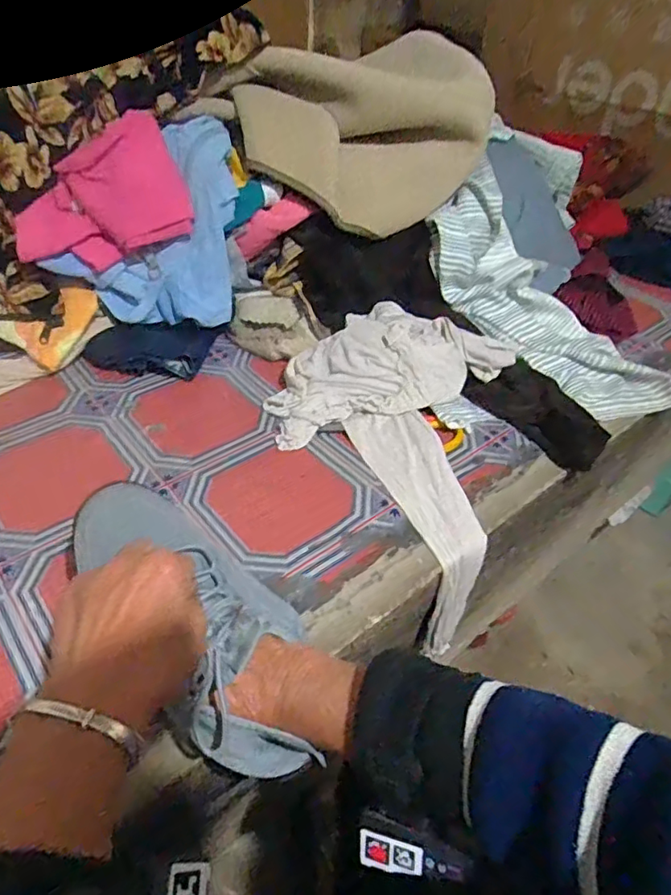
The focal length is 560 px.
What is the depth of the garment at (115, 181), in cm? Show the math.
Opposite edges: (16, 252), (183, 177)
Actual span ≈ 21.3 cm
Span in pixels = √((183 − 16)² + (252 − 177)²) = 183 px
Distance from the camera = focal length × actual span / span in pixels = 560 × 21.3 / 183 = 65.2 cm
